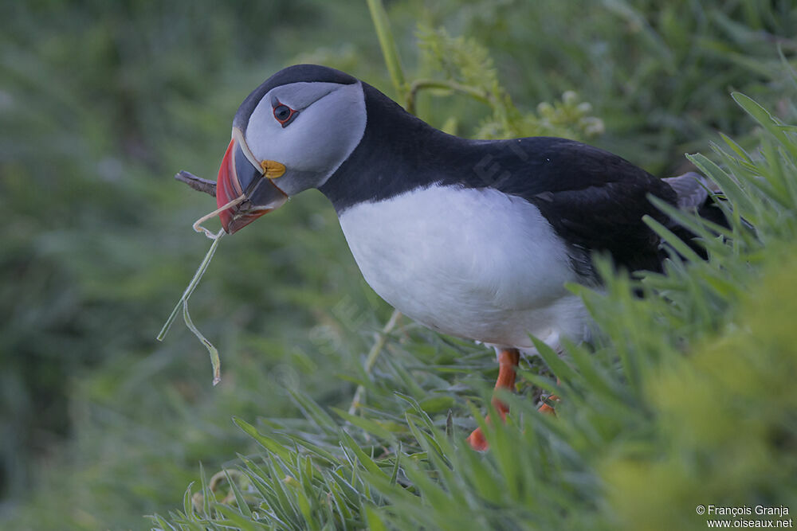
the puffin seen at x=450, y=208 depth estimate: 21 inches
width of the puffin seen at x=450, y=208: 6 inches
